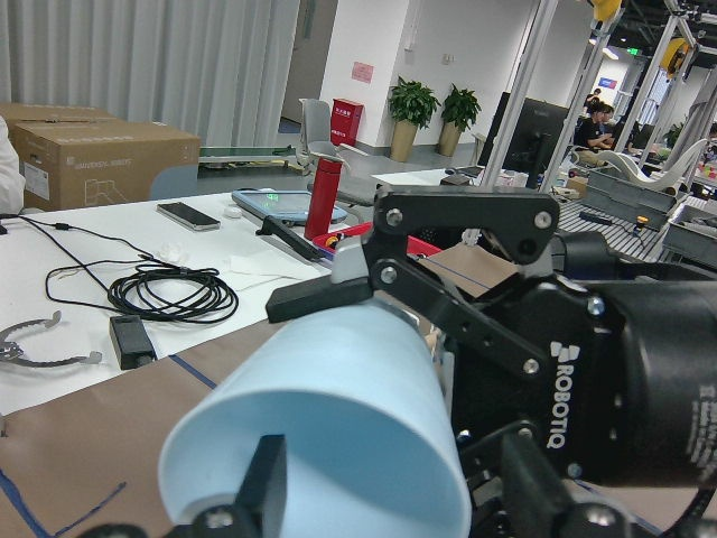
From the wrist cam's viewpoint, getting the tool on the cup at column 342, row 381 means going up.
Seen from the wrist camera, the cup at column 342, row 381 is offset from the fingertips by 1.7 centimeters left.
